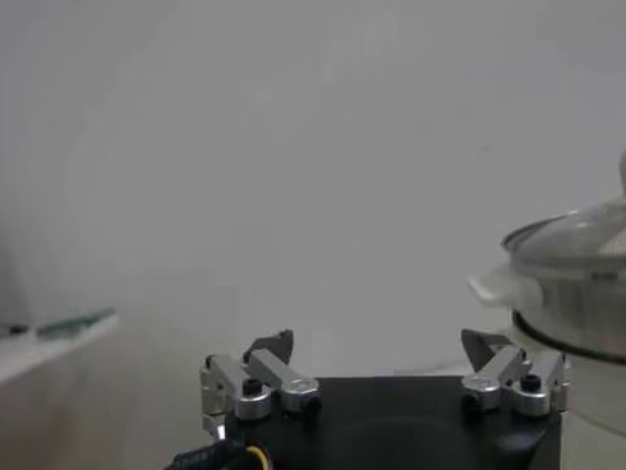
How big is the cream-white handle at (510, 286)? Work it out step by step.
Physical size ≈ 5.7 cm
Edges: (470, 286), (539, 286)
Size in the image = 539 - 470 = 69 px
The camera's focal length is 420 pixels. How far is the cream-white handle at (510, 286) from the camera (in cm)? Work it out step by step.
Depth = focal length × physical size / size in the image = 420 × 5.7 / 69 = 34.7 cm
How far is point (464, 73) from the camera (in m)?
0.639
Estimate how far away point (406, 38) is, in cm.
63.8
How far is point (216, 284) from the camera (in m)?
0.692
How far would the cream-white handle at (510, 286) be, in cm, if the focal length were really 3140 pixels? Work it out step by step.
Depth = focal length × physical size / size in the image = 3140 × 5.7 / 69 = 259.4 cm
